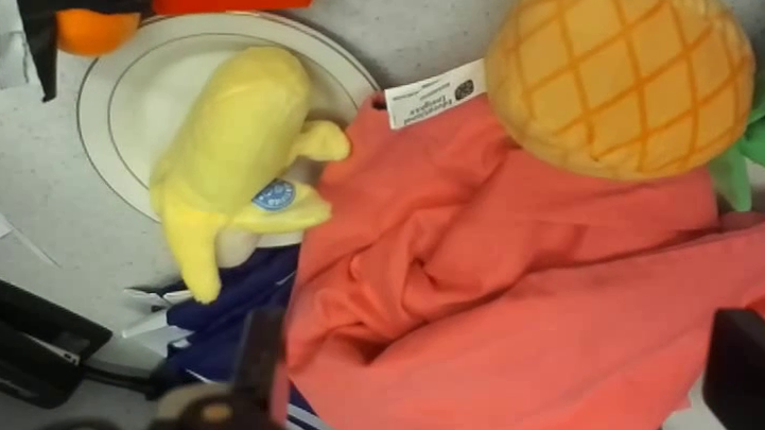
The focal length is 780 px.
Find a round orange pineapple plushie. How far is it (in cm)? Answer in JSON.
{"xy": [621, 63], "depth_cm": 27.5}
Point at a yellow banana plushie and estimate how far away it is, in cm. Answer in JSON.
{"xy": [244, 137], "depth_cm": 32.4}
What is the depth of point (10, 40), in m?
0.288
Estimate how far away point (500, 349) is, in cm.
36.7
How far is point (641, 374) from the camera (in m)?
0.392
